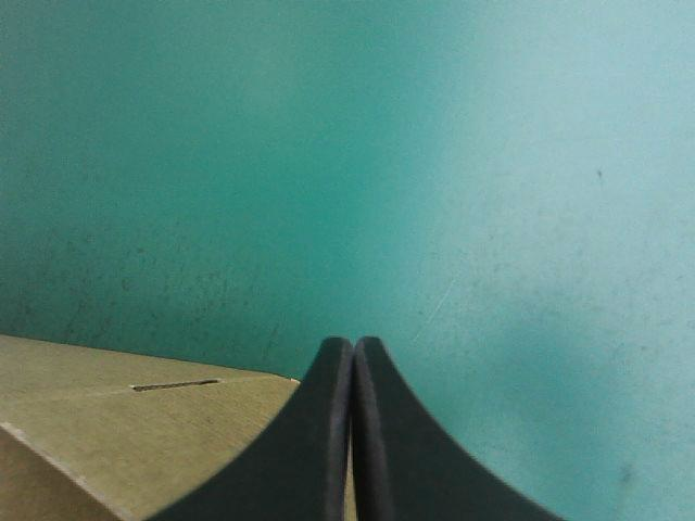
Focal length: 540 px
[request] What's the depth to point column 240, row 456?
[reply] 7.4 cm
[request] Depth estimate for point column 235, row 17, please.
[reply] 37.8 cm
[request] At what distance from the camera does point column 310, row 390 appear?
[reply] 9.4 cm
[request] What's the range from the camera to point column 281, row 92?
[reply] 35.3 cm
[request] quick q: point column 428, row 454 farther from cam than point column 692, row 473?
[reply] no
[request] What is the true 3D distance from point column 281, row 92 to point column 235, row 17?
[reply] 7.3 cm
